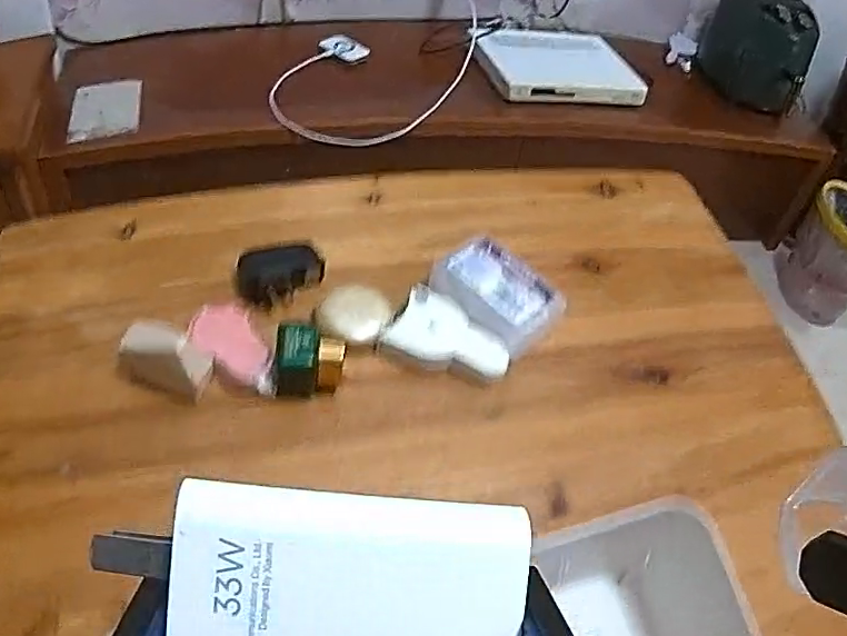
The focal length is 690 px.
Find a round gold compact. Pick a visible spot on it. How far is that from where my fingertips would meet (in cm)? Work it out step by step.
Where the fingertips would meet: pixel (335, 588), depth: about 13.1 cm
Round gold compact: pixel (355, 315), depth: about 45.1 cm
Forward = object depth - fingertip depth = 45.1 - 13.1 = 32.0 cm
Right of the fingertips: about 1.2 cm
Down from the fingertips: about -9.8 cm
Distance = sqrt(forward^2 + right^2 + down^2) = sqrt(32.0^2 + 1.2^2 + (-9.8)^2) = 33.5 cm
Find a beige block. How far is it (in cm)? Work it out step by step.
Position in the image: (162, 359)
Opposite edges: (120, 340), (211, 377)
Size in the image = sqrt((211 - 120)^2 + (377 - 340)^2) = 98 px
True size: about 6.2 cm
Distance from the camera = focal length * true size / size in the image = 690 * 6.2 / 98 = 43.7 cm
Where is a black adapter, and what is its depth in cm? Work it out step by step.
Position in the image: (279, 274)
Opposite edges: (236, 292), (317, 249)
Size in the image = sqrt((317 - 236)^2 + (292 - 249)^2) = 92 px
True size: about 6.5 cm
Distance from the camera = focal length * true size / size in the image = 690 * 6.5 / 92 = 48.8 cm
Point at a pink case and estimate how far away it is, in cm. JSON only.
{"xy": [229, 340], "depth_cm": 43.6}
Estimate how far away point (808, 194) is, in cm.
133.7
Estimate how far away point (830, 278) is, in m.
1.265
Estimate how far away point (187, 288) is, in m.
0.477
